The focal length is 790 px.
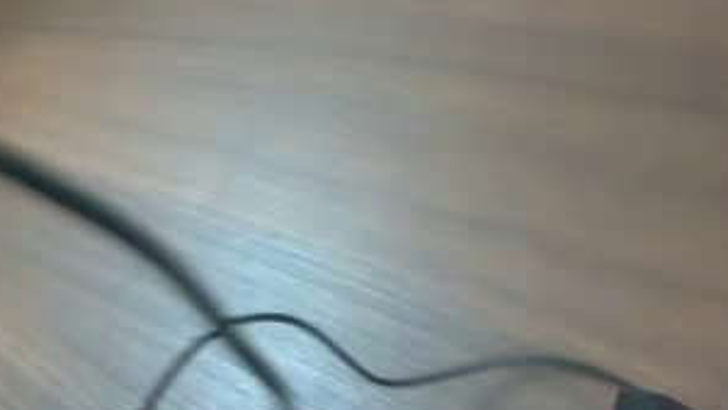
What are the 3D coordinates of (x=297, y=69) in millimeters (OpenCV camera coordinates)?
(-51, -102, 583)

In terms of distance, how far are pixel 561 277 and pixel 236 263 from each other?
0.648 ft

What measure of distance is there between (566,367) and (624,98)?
0.537 ft

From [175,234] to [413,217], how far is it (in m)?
0.170

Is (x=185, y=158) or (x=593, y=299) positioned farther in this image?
(x=185, y=158)

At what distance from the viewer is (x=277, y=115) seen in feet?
1.849

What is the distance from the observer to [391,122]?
52.2 centimetres

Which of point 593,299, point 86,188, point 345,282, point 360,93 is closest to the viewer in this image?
point 593,299

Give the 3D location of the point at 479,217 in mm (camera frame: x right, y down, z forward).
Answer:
(63, 6, 462)

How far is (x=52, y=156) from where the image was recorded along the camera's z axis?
633 millimetres

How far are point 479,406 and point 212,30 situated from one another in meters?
0.391

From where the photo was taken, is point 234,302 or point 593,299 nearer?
point 593,299

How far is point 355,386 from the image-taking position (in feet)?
1.416

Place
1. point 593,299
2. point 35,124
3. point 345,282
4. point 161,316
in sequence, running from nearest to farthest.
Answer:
point 593,299 → point 345,282 → point 161,316 → point 35,124

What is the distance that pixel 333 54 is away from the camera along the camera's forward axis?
1.893 feet

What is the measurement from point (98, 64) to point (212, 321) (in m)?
0.316

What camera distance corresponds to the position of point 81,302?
0.534 meters

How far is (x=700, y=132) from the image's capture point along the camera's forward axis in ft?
1.454

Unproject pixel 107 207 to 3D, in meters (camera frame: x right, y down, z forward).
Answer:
(-0.194, 0.002, 0.576)

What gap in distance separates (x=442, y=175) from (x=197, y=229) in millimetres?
170

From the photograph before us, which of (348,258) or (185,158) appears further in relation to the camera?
(185,158)

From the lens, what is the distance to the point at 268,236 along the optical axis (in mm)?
507

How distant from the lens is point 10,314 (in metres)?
0.551
